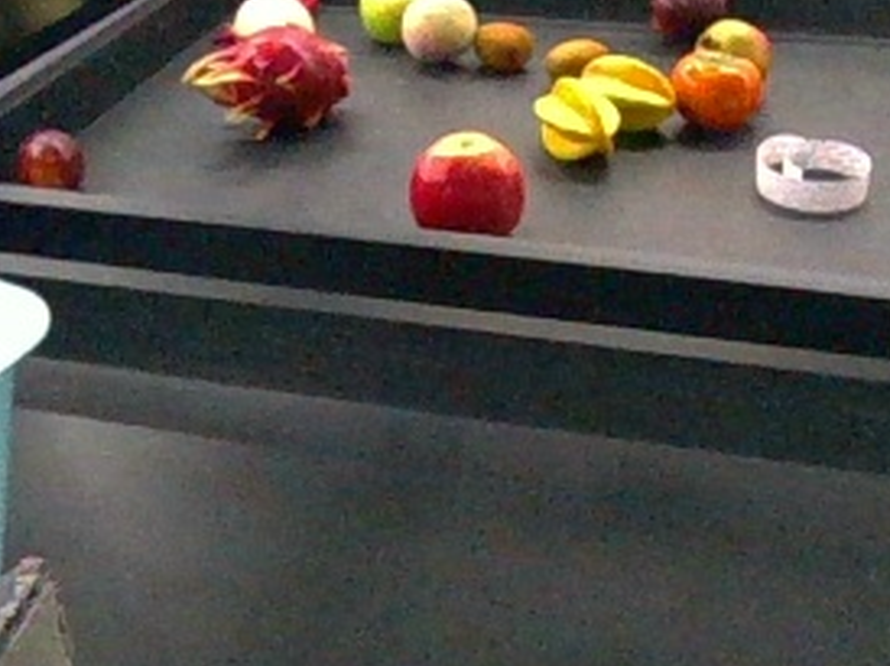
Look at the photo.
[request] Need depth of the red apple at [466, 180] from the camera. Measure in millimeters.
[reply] About 1073 millimetres
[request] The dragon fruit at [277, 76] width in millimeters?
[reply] About 114 millimetres
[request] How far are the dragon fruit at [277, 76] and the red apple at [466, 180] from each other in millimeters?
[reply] About 290 millimetres
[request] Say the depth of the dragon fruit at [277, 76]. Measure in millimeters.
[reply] About 1263 millimetres
